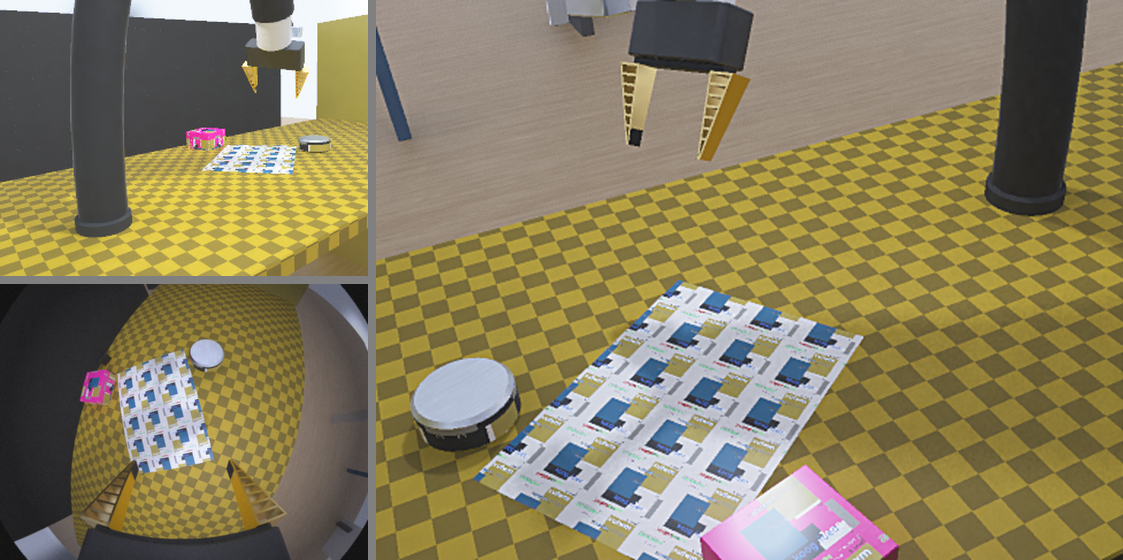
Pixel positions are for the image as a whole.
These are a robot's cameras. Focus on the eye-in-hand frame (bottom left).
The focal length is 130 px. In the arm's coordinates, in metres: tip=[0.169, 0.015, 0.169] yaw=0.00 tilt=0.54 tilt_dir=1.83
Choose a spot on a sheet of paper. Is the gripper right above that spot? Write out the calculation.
Sheet of paper: at (162, 414)
Spot straight below the gripper: (194, 446)
Error right in the picture ≈ -0.075 m
Error up in the picture ≈ 0.075 m
Picture right, in the arm's axes = (cos(yaw), sin(yaw)) = (cos(0.00), sin(0.00)) = (1.000, 0.000)
Picture up, in the arm's axes = (-sin(yaw), cos(yaw)) = (0.000, 1.000)
Move = error right × picture right + error up × picture up = -0.075 × (1.000, 0.000) + 0.075 × (0.000, 1.000) = (-0.075, 0.075) m
Target = tip + move = (0.169, 0.015) + (-0.075, 0.075) = (0.094, 0.090) m
Distance to move = √((-0.075)² + 0.075²) = 0.106 m
Lined up (within 0.02 m)? 0.106 ≥ 0.02, so no
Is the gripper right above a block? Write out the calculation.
Block: at (103, 358)
Spot straight below the gripper: (194, 446)
Error right in the picture ≈ -0.279 m
Error up in the picture ≈ 0.264 m
Picture right, in the arm's axes = (cos(yaw), sin(yaw)) = (cos(0.00), sin(0.00)) = (1.000, 0.000)
Picture up, in the arm's axes = (-sin(yaw), cos(yaw)) = (0.000, 1.000)
Move = error right × picture right + error up × picture up = -0.279 × (1.000, 0.000) + 0.264 × (0.000, 1.000) = (-0.279, 0.264) m
Target = tip + move = (0.169, 0.015) + (-0.279, 0.264) = (-0.110, 0.279) m
Distance to move = √((-0.279)² + 0.264²) = 0.384 m
Lined up (within 0.02 m)? 0.384 ≥ 0.02, so no
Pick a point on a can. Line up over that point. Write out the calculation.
Can: at (206, 355)
Spot straight below the gripper: (194, 446)
Error right in the picture ≈ 0.036 m
Error up in the picture ≈ 0.207 m
Picture right, in the arm's axes = (cos(yaw), sin(yaw)) = (cos(0.00), sin(0.00)) = (1.000, 0.000)
Picture up, in the arm's axes = (-sin(yaw), cos(yaw)) = (0.000, 1.000)
Move = error right × picture right + error up × picture up = 0.036 × (1.000, 0.000) + 0.207 × (0.000, 1.000) = (0.036, 0.207) m
Target = tip + move = (0.169, 0.015) + (0.036, 0.207) = (0.205, 0.222) m
Distance to move = √(0.036² + 0.207²) = 0.210 m
Already lined up (within 0.02 m)? 0.210 ≥ 0.02, so no
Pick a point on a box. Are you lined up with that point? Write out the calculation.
Box: at (98, 387)
Spot straight below the gripper: (194, 446)
Error right in the picture ≈ -0.250 m
Error up in the picture ≈ 0.150 m
Picture right, in the arm's axes = (cos(yaw), sin(yaw)) = (cos(0.00), sin(0.00)) = (1.000, 0.000)
Picture up, in the arm's axes = (-sin(yaw), cos(yaw)) = (0.000, 1.000)
Move = error right × picture right + error up × picture up = -0.250 × (1.000, 0.000) + 0.150 × (0.000, 1.000) = (-0.250, 0.150) m
Target = tip + move = (0.169, 0.015) + (-0.250, 0.150) = (-0.081, 0.165) m
Distance to move = √((-0.250)² + 0.150²) = 0.292 m
Lined up (within 0.02 m)? 0.292 ≥ 0.02, so no
